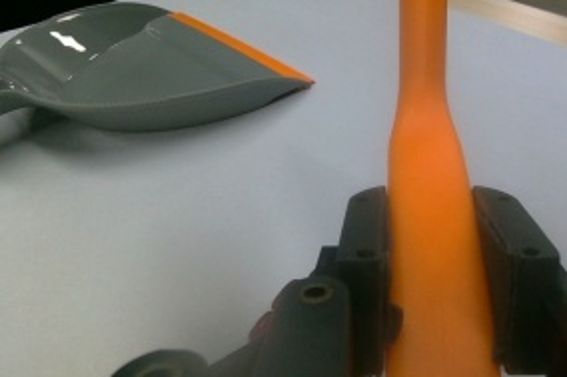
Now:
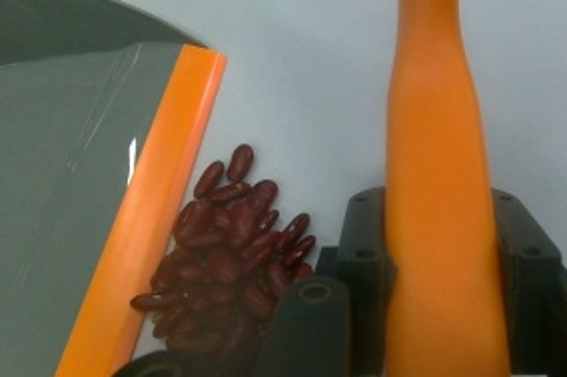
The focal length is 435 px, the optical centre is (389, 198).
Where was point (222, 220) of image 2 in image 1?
hidden
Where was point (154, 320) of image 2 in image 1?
out of view
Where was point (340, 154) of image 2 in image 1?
hidden
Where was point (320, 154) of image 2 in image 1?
hidden
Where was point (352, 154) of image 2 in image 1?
hidden
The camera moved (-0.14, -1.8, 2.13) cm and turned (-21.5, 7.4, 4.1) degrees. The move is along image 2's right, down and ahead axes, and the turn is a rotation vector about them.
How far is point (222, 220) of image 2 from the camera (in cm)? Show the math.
In image 1: hidden, so can't triangulate
Estimated depth: about 14.6 cm
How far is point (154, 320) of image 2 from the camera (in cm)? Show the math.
In image 1: out of view, so can't triangulate
Estimated depth: about 13.5 cm
